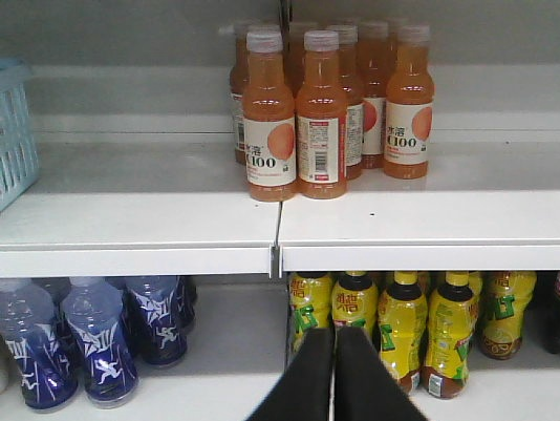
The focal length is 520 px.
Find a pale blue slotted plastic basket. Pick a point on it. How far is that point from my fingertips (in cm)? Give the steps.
Where the fingertips would meet: pixel (335, 366), depth ≈ 12.0 cm
Pale blue slotted plastic basket: pixel (19, 167), depth ≈ 64.7 cm
Ahead = object depth - fingertip depth = 64.7 - 12.0 = 52.7 cm
Right of the fingertips ≈ -38.9 cm
Down from the fingertips ≈ -11.6 cm
Total distance = √(ahead² + right² + down²) = √(52.7² + (-38.9)² + (-11.6)²) = 66.5 cm
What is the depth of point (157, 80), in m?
0.812
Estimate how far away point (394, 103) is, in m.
0.687
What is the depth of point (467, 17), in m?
0.783
